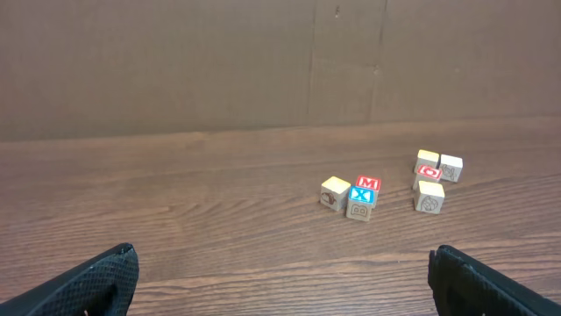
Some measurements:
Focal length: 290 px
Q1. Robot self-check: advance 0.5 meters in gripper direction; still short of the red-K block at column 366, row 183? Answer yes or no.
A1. No.

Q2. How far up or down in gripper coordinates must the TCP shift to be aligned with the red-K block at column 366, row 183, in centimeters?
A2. Down: 13.0 centimeters.

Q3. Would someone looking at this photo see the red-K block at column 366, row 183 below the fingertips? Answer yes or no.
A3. No.

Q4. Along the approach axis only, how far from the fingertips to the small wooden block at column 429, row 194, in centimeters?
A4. 24.2 centimeters.

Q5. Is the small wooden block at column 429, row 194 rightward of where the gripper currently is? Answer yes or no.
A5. Yes.

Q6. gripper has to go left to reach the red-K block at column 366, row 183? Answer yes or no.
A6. No.

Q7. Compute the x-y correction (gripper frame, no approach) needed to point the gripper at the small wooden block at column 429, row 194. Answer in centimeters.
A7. Right: 19.3 centimeters, down: 13.2 centimeters.

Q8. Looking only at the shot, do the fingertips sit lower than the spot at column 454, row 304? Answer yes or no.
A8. No.

